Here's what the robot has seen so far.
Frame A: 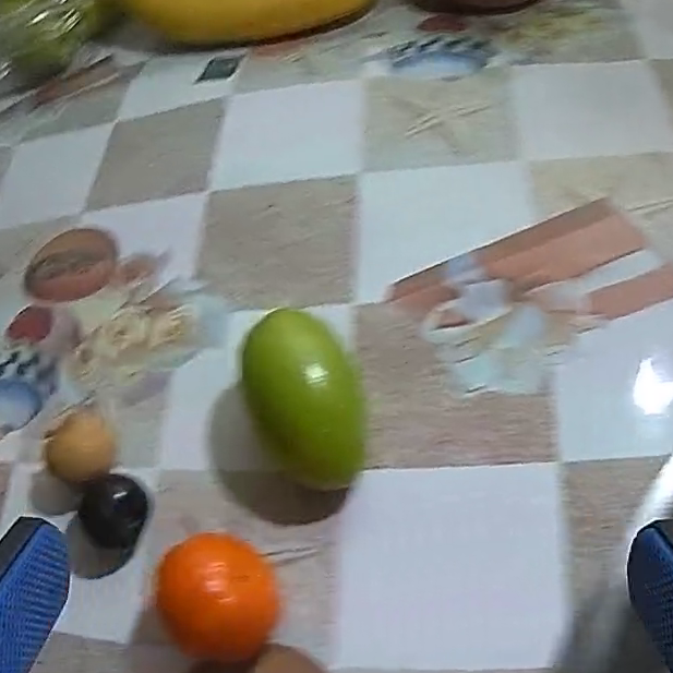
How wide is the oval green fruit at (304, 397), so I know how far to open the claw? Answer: Just about 3.4 cm.
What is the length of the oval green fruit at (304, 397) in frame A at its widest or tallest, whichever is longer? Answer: Approximately 5.7 cm.
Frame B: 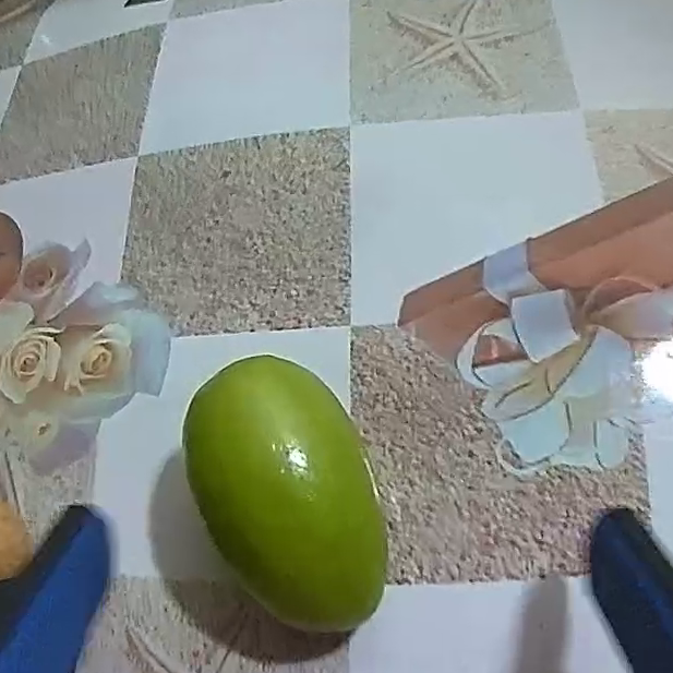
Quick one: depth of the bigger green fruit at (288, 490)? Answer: I'd say 11.7 cm.
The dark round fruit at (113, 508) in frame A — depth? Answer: 19.8 cm.
